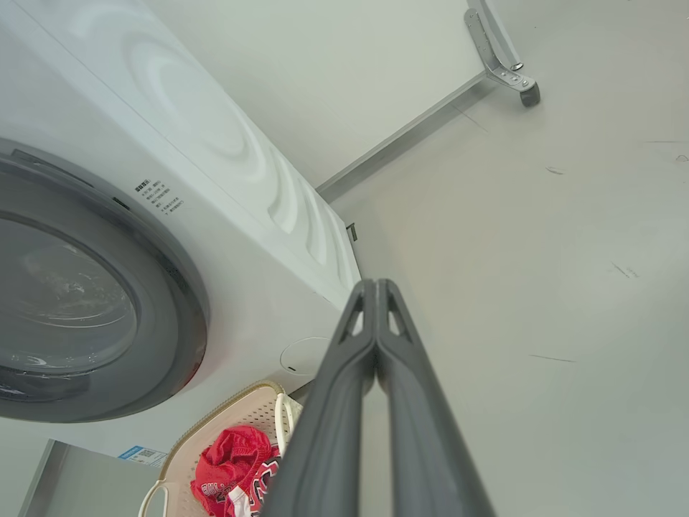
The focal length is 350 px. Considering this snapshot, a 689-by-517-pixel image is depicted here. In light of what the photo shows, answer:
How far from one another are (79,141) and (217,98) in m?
0.326

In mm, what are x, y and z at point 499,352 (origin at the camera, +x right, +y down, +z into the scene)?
(215, 132, 485)

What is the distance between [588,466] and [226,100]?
0.750 metres

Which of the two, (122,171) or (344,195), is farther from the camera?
(344,195)

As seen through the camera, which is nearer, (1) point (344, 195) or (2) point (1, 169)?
(2) point (1, 169)

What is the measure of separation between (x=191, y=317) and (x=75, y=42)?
0.311m

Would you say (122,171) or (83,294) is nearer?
(122,171)

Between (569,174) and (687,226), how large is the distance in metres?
0.206

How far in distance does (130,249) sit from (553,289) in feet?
1.776

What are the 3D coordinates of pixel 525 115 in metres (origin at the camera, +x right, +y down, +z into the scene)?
(0.405, -0.321, 0.774)

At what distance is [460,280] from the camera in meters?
0.604

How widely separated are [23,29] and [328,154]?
2.316 feet

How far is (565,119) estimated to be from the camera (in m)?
0.688

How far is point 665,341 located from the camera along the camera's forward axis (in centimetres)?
37.3

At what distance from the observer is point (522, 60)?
0.923 m

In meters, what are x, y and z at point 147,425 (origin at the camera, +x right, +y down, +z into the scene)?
(-0.342, 0.290, 0.622)

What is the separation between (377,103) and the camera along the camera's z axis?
0.888 meters

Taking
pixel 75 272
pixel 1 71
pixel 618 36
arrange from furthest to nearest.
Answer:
pixel 618 36 → pixel 75 272 → pixel 1 71

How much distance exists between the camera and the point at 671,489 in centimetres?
30.1

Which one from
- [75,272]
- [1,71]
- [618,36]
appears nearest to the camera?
[1,71]

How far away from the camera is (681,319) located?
0.376 m

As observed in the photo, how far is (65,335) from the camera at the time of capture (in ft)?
1.723

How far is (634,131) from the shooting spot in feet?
1.869
